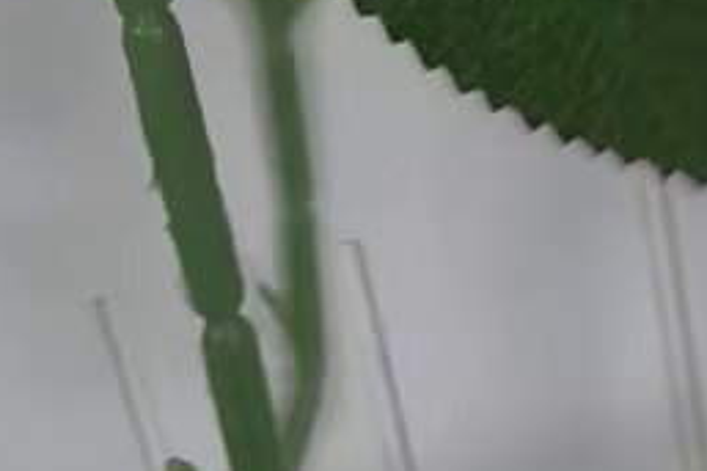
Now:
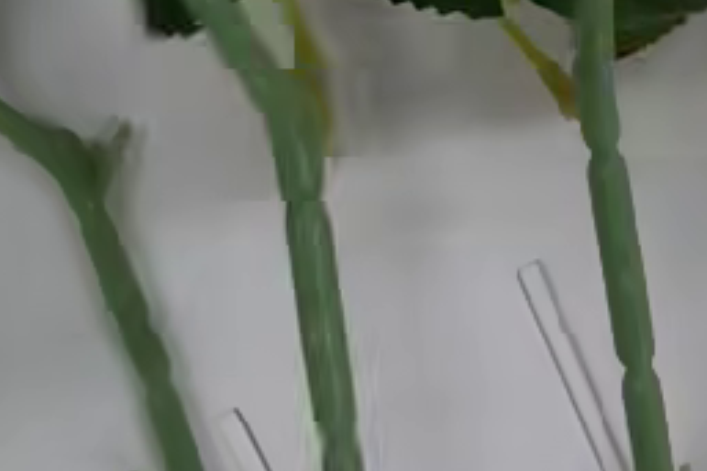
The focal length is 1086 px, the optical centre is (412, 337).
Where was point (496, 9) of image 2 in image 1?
moved
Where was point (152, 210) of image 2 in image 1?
[323, 45]
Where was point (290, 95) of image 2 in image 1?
moved
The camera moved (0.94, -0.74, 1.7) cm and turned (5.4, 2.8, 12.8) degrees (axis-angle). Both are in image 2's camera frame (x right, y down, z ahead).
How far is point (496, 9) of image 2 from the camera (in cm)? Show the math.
Same point in image 1: it moved, so can't triangulate
Depth by eye ~ 19.5 cm
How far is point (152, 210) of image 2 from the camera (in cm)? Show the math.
Same point in image 1: (323, 45)
Lens distortion: small
Without the rotation = (323, 45) rotated by (-5.4, -2.8, -12.8) degrees = (221, 182)
Disparity in x = 221 - 152 = 69 px
Pixels from centre = 221 - 412 = -191 px
Depth = (focal length * move right - pixels from centre * move ahead) / disparity = (1086 * 0.94 - (-191) * 1.7) / 69 = (1020.84 - (-324.7)) / 69 = 1345.54 / 69 = 19.5 cm
